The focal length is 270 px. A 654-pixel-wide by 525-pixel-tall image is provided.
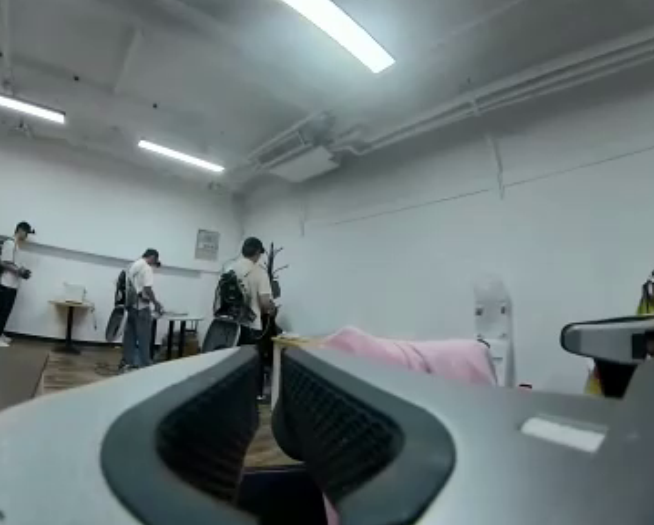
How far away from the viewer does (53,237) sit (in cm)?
297.6

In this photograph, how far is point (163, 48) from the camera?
2.06m

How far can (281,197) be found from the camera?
4.80 meters

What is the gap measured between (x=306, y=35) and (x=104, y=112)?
2995mm

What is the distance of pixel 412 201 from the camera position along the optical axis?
10.280 ft

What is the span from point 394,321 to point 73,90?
5106 millimetres

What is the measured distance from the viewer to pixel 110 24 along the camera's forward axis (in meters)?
1.57

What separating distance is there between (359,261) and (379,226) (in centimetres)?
50.4

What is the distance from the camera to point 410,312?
118.84 inches

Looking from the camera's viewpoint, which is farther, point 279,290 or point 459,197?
point 279,290

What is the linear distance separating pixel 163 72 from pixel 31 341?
14.317ft

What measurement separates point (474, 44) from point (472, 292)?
2542 millimetres

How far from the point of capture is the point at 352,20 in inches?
55.61

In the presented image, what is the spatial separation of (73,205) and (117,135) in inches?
54.09

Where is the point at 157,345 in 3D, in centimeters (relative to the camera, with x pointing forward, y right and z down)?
(412.7, -281.0, 152.6)

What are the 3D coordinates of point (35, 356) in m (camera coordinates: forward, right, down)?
(0.869, -1.352, 0.536)

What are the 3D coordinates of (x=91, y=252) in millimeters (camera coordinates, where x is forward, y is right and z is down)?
(3445, -3737, -28)

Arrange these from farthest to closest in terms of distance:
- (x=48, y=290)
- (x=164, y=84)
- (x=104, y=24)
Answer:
1. (x=48, y=290)
2. (x=164, y=84)
3. (x=104, y=24)

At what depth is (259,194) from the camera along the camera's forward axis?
5.33 metres

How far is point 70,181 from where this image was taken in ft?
10.15

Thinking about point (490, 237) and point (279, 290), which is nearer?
point (490, 237)

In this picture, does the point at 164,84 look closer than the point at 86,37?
No

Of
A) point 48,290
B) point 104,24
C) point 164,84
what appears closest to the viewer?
point 104,24
